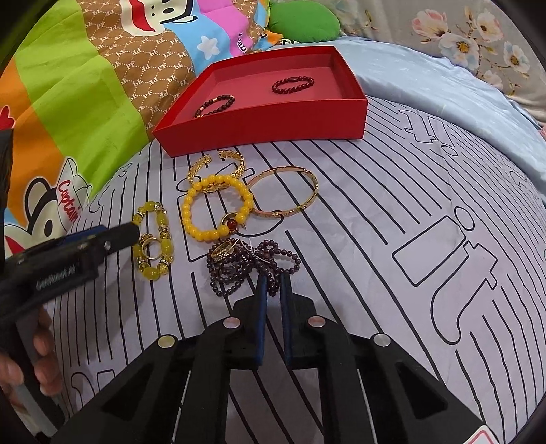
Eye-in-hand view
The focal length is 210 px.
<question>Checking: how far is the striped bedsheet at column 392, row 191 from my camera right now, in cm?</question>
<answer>15.7</answer>
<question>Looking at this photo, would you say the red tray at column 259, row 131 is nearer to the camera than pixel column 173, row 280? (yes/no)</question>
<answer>no</answer>
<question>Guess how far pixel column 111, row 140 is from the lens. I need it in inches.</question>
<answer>9.3</answer>
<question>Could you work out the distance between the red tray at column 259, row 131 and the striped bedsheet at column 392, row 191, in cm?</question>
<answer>14.3</answer>
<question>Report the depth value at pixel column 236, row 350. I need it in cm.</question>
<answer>6.6</answer>
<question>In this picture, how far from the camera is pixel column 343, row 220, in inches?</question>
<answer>5.8</answer>
